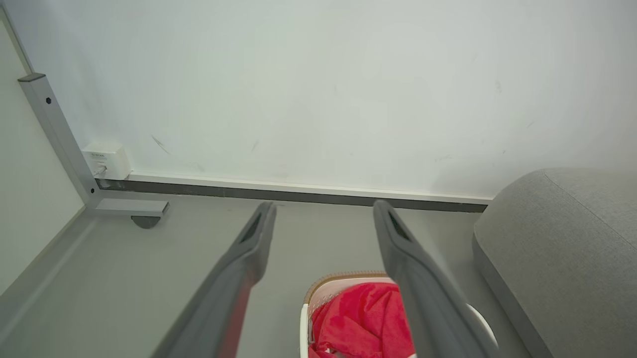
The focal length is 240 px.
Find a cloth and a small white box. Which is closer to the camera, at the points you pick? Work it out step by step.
Cloth: at (359, 322), depth ≈ 42.5 cm
Small white box: at (105, 154), depth ≈ 63.4 cm
Depths: 42.5 < 63.4
Answer: cloth
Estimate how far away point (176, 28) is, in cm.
51.7
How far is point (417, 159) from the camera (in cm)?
75.9
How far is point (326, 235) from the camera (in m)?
0.728
